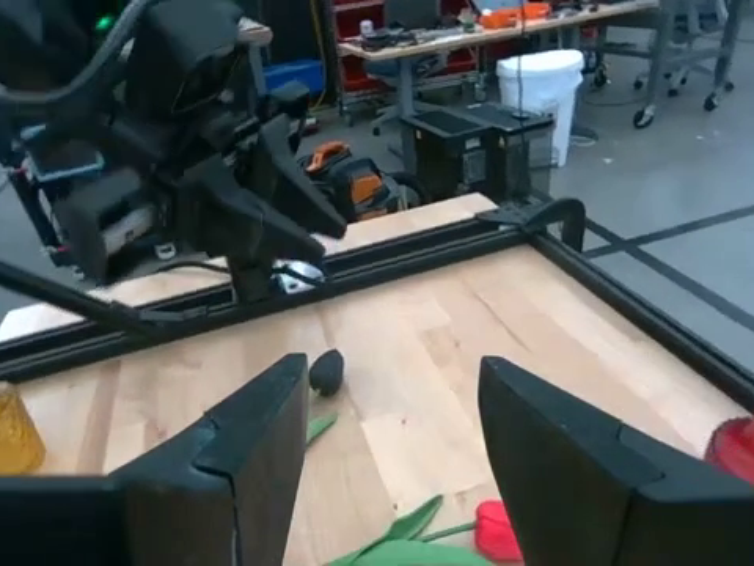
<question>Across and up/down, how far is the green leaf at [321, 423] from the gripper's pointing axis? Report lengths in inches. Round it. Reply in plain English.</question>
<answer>Move the gripper 1 in left and 9 in down.</answer>
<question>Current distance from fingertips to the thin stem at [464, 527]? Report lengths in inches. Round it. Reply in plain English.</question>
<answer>roughly 12 in</answer>
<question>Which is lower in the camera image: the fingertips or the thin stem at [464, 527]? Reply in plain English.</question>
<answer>The thin stem at [464, 527] is lower in the camera image.</answer>
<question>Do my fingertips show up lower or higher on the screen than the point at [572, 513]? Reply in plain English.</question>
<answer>The fingertips are higher in the picture.</answer>
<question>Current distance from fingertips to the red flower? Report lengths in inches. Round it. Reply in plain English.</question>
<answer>roughly 11 in</answer>
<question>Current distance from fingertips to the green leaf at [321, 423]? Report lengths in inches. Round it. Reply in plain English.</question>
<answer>roughly 15 in</answer>
